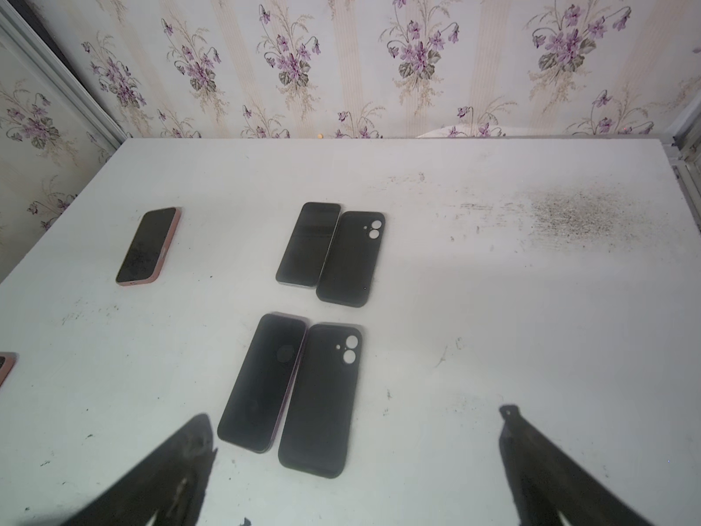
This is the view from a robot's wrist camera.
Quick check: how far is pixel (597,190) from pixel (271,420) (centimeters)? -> ~52.9 cm
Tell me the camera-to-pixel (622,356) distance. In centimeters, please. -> ~31.4 cm
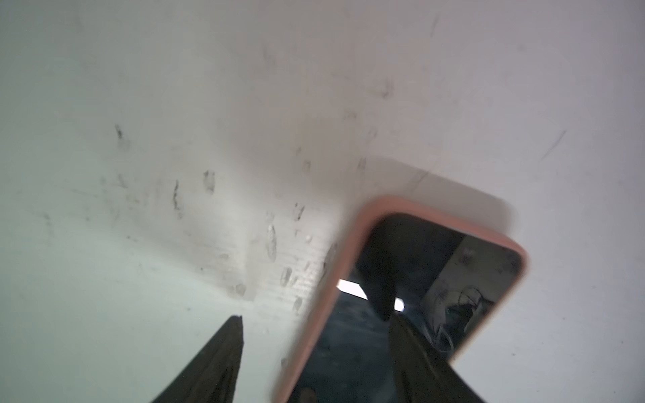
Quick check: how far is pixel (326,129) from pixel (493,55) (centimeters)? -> ~5.6 cm
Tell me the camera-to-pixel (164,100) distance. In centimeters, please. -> ~7.1 cm
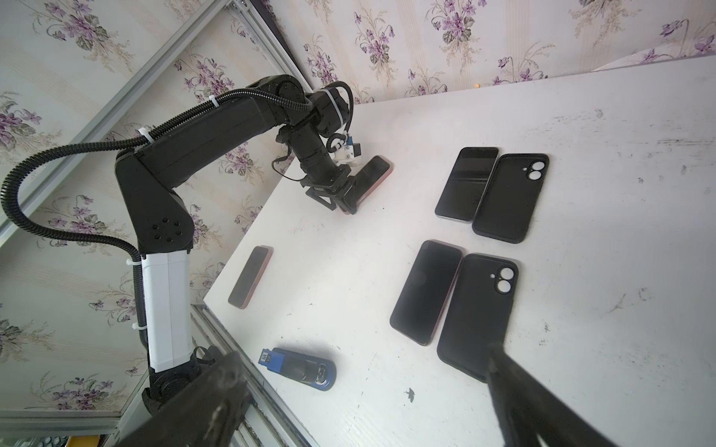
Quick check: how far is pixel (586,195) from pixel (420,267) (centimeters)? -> ~25.0 cm
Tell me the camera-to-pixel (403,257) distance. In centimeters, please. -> ~45.0 cm
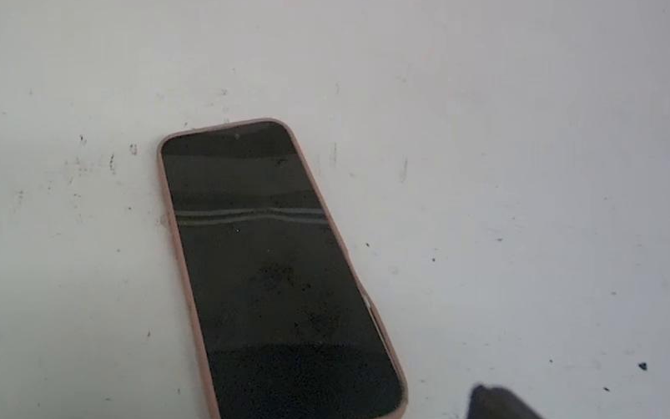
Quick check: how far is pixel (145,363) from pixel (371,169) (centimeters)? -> ~14.9 cm
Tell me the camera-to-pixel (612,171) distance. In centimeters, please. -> ~34.6 cm
